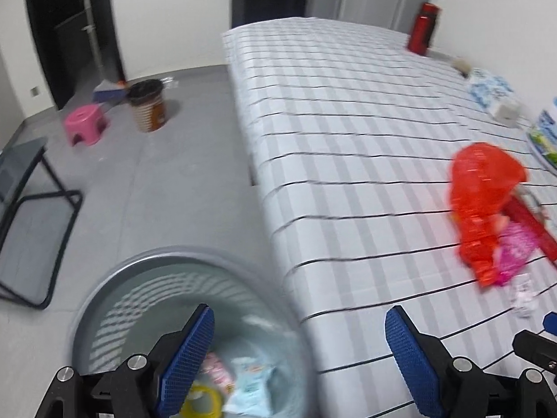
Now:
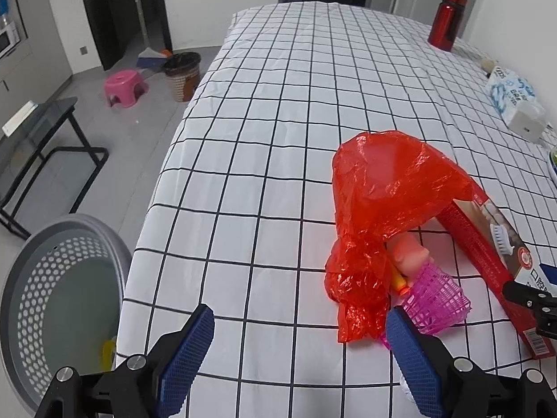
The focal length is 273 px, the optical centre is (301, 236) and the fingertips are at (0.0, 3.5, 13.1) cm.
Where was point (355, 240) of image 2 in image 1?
[479, 216]
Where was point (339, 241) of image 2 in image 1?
[463, 220]
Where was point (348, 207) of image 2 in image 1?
[474, 195]
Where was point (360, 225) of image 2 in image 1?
[483, 205]
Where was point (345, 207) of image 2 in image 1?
[470, 195]
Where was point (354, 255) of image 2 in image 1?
[482, 226]
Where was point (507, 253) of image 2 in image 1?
[535, 211]
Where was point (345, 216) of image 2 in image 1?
[471, 201]
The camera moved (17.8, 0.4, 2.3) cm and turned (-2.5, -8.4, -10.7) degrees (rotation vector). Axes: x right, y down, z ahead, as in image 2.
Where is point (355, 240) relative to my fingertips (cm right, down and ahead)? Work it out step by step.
Same point in image 1: (479, 216)
Lens distortion: too large to triangulate
Depth ≈ 18.2 cm
Right of the camera = (x - centre x) * depth / focal length = (355 - 301) * 18.2 / 273 = 3.6 cm
Down from the camera = (y - centre y) * depth / focal length = (240 - 236) * 18.2 / 273 = 0.3 cm
Offset = (right, down, depth) - fingertips = (3.6, 0.3, 18.2) - (0.0, 3.5, 13.1) = (3.6, -3.2, 5.1) cm
Between the fingers? no
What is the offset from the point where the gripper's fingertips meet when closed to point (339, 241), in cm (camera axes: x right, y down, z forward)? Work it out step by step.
Same point in image 1: (463, 220)
Lens distortion: too large to triangulate
Depth ≈ 19.0 cm
Right of the camera = (x - centre x) * depth / focal length = (339 - 301) * 19.0 / 273 = 2.6 cm
Down from the camera = (y - centre y) * depth / focal length = (241 - 236) * 19.0 / 273 = 0.3 cm
Offset = (right, down, depth) - fingertips = (2.6, 0.3, 19.0) - (0.0, 3.5, 13.1) = (2.6, -3.2, 5.9) cm
Between the fingers? no
